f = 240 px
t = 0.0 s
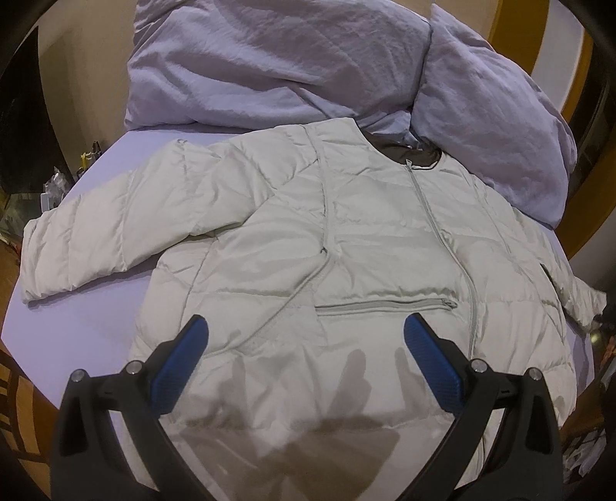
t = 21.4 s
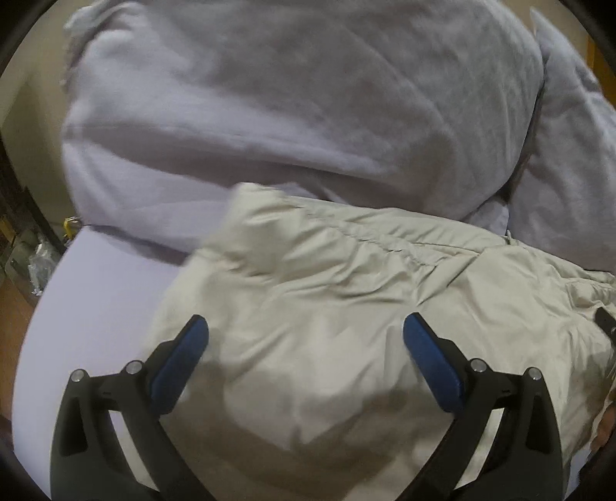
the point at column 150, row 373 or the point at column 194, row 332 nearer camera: point at column 150, row 373
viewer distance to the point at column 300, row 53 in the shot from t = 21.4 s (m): 0.105
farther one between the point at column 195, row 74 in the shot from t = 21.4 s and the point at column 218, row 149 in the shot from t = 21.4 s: point at column 218, row 149 in the shot from t = 21.4 s
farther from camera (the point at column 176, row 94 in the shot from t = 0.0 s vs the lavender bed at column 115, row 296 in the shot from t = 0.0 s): point at column 176, row 94 in the shot from t = 0.0 s
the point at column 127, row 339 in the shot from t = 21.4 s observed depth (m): 0.144
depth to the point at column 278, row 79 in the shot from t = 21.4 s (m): 0.115
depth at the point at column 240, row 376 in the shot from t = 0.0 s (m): 0.137
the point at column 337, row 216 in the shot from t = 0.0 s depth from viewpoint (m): 0.254
